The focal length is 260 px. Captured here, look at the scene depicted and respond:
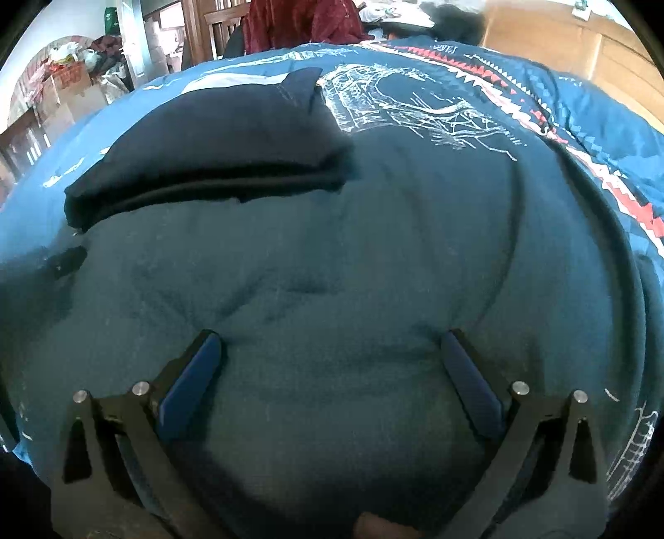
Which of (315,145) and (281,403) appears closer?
(281,403)

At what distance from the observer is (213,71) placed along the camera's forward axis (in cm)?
57.3

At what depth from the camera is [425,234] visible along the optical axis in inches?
4.92

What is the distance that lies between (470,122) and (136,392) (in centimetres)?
28.7

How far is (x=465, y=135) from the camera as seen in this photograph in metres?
0.174

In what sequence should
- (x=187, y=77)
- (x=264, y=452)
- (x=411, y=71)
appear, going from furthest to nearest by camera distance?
(x=187, y=77), (x=411, y=71), (x=264, y=452)

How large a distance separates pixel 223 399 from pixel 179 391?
0.80 inches

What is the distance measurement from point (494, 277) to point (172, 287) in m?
0.158

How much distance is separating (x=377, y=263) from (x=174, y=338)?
9.9 centimetres

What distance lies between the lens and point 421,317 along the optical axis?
0.102 metres

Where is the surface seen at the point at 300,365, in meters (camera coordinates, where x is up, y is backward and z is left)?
(-0.039, -0.092, 0.011)

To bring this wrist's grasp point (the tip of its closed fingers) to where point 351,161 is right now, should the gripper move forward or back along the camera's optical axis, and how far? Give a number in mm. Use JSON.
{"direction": "forward", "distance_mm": 39}

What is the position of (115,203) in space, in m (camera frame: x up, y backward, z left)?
(0.047, -0.142, 0.165)

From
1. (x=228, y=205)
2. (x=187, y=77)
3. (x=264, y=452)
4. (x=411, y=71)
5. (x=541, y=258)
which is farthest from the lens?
(x=187, y=77)

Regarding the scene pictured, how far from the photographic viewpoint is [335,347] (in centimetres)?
9.7

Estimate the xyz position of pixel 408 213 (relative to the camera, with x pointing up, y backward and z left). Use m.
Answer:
(0.028, -0.134, -0.045)

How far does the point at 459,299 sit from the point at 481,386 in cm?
4.5

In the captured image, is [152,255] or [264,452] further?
[152,255]

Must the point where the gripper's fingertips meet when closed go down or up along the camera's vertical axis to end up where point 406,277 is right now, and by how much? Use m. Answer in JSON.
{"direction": "up", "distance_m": 0.031}

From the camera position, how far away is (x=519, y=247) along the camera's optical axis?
109 millimetres

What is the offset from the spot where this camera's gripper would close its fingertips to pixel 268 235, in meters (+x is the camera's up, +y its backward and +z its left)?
(0.052, -0.001, 0.032)

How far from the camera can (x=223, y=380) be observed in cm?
8.8

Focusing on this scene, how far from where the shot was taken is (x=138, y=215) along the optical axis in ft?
0.455

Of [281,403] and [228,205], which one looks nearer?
[281,403]

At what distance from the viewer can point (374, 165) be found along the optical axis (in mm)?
163

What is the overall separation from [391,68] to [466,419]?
0.487 meters

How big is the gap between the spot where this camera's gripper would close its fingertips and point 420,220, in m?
0.078
